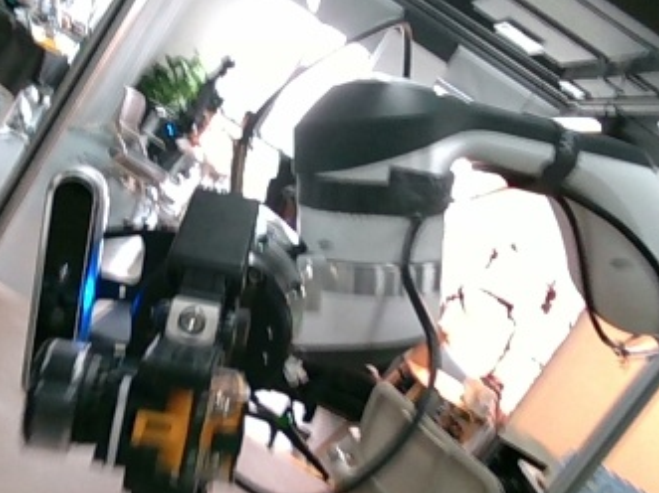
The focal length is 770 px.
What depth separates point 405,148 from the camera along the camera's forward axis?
1.507 ft

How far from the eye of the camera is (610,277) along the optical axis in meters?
0.53

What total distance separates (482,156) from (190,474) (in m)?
0.27

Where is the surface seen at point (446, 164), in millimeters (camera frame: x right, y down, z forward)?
(68, -49, 469)

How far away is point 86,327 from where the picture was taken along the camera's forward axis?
37.4 centimetres

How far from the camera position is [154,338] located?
360 millimetres

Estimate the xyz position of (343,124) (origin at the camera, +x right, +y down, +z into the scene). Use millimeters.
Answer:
(7, -72, 461)

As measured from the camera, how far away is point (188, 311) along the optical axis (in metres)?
0.35

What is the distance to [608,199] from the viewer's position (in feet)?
1.66

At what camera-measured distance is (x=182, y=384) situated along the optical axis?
317 mm

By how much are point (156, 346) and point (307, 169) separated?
0.18 m

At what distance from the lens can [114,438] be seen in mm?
315

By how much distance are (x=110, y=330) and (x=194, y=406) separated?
9.2cm

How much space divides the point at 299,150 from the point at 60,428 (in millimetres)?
237

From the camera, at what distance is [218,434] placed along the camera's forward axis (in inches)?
13.05

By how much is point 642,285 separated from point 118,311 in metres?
0.33

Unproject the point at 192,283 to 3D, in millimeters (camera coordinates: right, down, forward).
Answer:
(-67, 18, 370)
